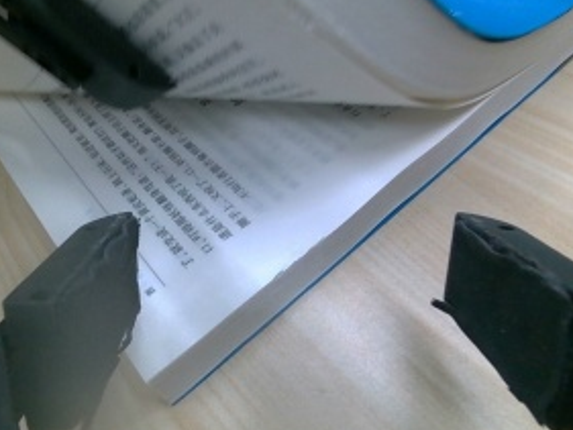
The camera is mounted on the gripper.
At what distance from the camera does the flat pages seen at <231, 274> appear? (in cm)
Answer:
12.0 centimeters
At what distance from the camera does the spot at <129, 62> appear? (in cm)
Answer:
13.0 centimeters
At what distance from the camera does the spot at <47, 418> appear? (in cm)
Answer:
6.7 centimeters
At what distance from the camera does the spot at <498, 155> appear? (in cm)
Answer:
15.8 centimeters
